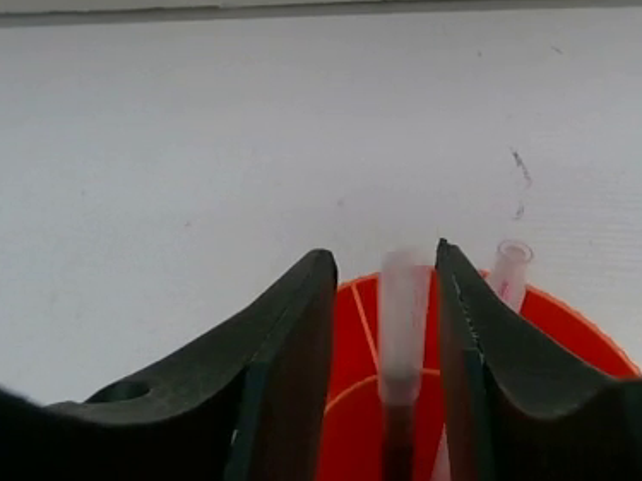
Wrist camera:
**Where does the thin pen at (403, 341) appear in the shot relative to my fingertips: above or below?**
below

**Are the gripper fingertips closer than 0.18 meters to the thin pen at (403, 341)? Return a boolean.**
true

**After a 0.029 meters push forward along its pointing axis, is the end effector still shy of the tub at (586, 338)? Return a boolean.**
false

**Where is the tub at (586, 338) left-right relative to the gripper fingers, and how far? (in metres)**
0.059 right

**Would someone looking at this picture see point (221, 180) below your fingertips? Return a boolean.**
false

